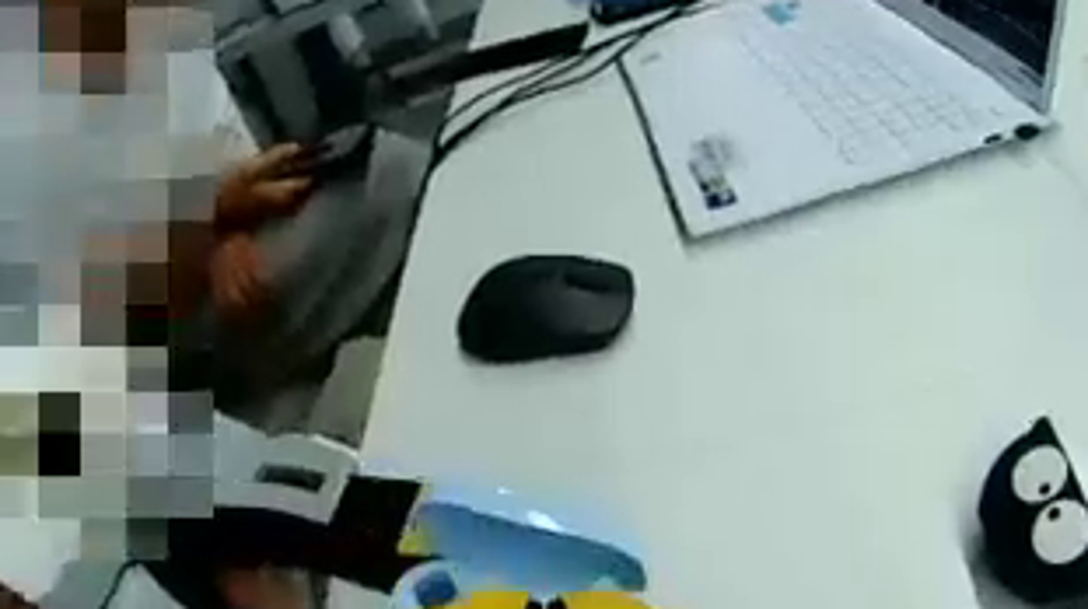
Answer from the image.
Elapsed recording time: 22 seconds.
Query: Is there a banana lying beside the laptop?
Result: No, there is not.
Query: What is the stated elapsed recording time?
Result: 22 seconds.
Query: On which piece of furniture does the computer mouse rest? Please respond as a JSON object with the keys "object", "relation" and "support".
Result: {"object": "computer mouse", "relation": "on", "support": "table"}
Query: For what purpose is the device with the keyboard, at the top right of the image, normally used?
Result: Computing tasks, such as typing and browsing.
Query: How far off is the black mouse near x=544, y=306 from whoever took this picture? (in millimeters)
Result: 380
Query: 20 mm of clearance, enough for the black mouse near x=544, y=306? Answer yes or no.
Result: No
